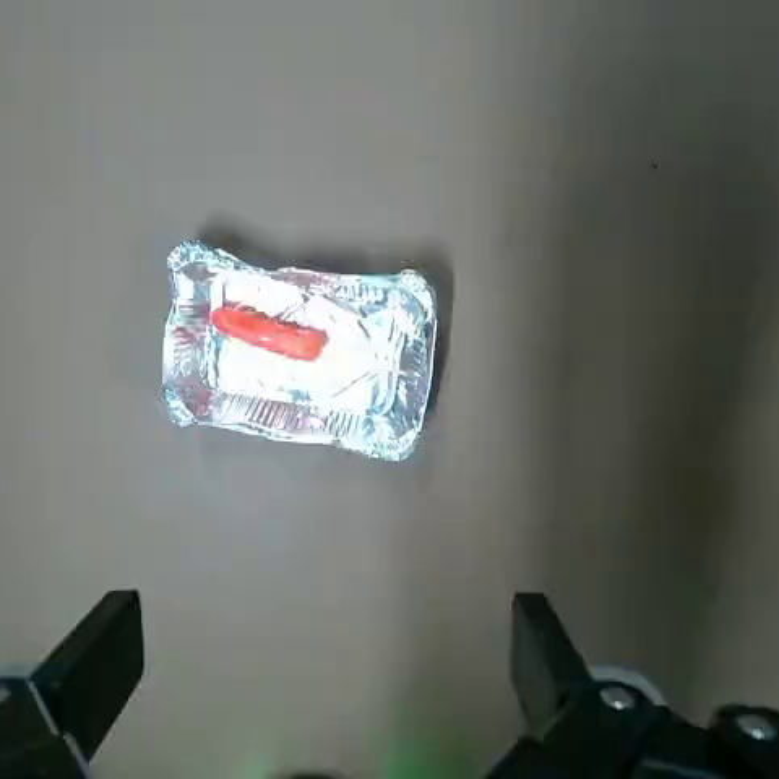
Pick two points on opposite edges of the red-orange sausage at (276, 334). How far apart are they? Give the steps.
Actual size ≈ 10.0 cm
Edge pixels: (211, 314), (321, 349)
Apparent size = sqrt((321 - 211)^2 + (349 - 314)^2) = 115 px
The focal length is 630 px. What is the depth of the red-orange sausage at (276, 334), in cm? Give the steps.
Distance = focal length * actual size / apparent size = 630 * 10.0 / 115 = 54.8 cm
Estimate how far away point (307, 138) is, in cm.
52.0
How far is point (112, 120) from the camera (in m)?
0.528
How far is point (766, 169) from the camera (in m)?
0.500
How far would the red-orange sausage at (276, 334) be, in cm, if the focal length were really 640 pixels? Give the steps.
Distance = focal length * actual size / apparent size = 640 * 10.0 / 115 = 55.7 cm
